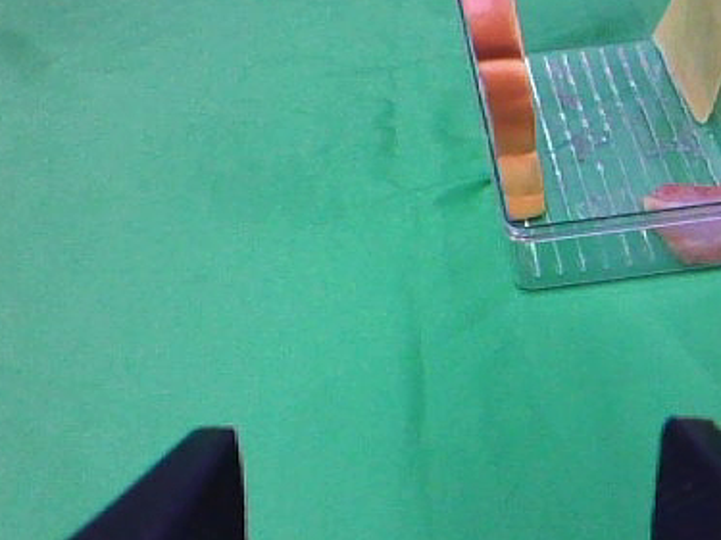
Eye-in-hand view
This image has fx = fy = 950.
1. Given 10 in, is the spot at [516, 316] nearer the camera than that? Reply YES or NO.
NO
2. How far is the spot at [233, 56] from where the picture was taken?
22.8 in
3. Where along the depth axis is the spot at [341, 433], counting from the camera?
16.0 in
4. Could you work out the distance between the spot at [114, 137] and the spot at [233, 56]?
3.5 in
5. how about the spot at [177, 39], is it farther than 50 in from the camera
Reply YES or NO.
NO
